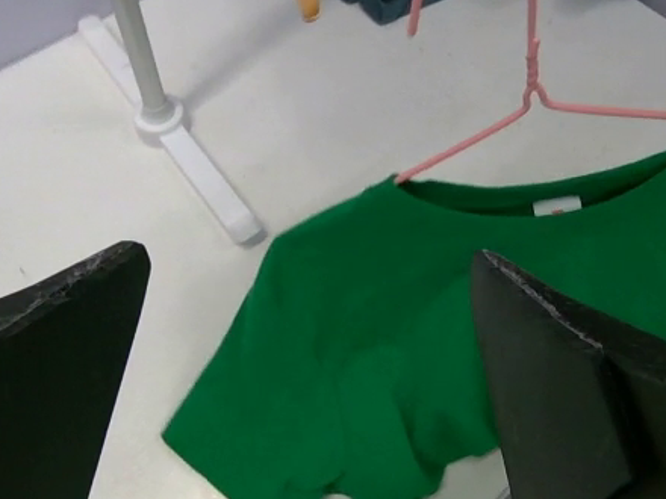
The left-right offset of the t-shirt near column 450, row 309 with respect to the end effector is 3.6 inches right.
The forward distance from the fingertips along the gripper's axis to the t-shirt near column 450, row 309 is 5.0 inches.
